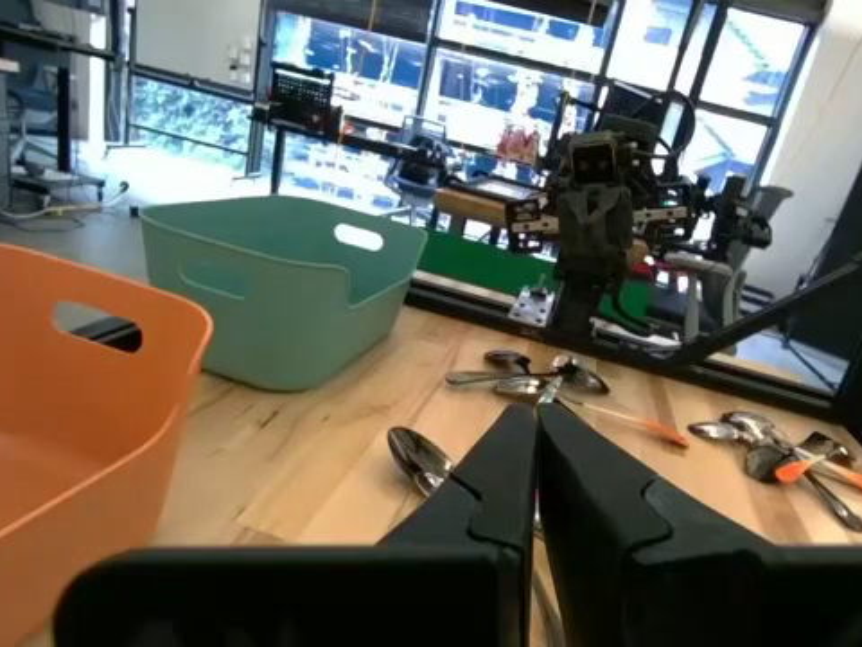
In the approach direction, what's the distance between the fingertips and the teal bin near 297,266?
A: 17.8 cm
B: 58.7 cm
C: 9.8 cm
D: 32.3 cm
=> D
how far the orange bin near 40,412 from gripper fingers
A: 10.1 cm
B: 18.9 cm
C: 35.4 cm
=> C
The gripper needs to line up with the teal bin near 297,266; what side-to-side move does that take?
A: right 14.7 cm
B: left 14.7 cm
=> B
